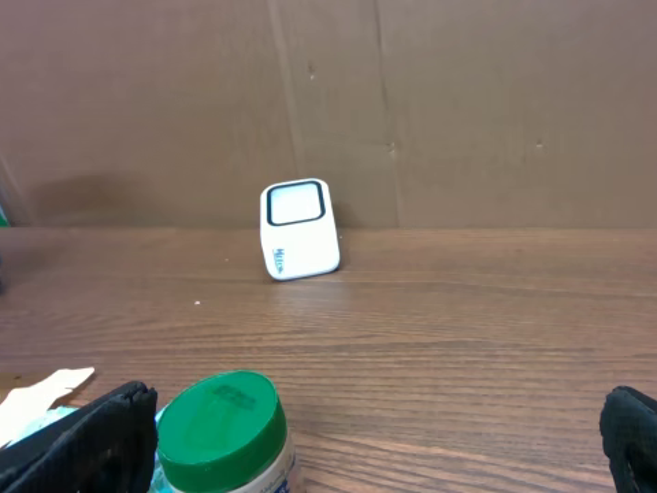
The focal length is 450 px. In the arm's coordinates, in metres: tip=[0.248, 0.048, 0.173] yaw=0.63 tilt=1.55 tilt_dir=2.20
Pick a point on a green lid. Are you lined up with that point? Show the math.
Green lid: at (222, 429)
Where the gripper would land if it went straight down: below the picture
Offset right in the picture ≈ -0.098 m
Offset up in the picture ≈ 0.093 m
Picture right, in the arm's axes = (cos(yaw), sin(yaw)) = (cos(0.63), sin(0.63)) = (0.808, 0.589)
Picture up, in the arm's axes = (-sin(yaw), cos(yaw)) = (-0.589, 0.808)
Move = offset right × picture right + offset up × picture up = -0.098 × (0.808, 0.589) + 0.093 × (-0.589, 0.808) = (-0.134, 0.017) m
Target = tip + move = (0.248, 0.048) + (-0.134, 0.017) = (0.114, 0.065) m
Length of the move = √((-0.134)² + 0.017²) = 0.135 m
Lined up (within 0.02 m)? 0.135 ≥ 0.02, so no
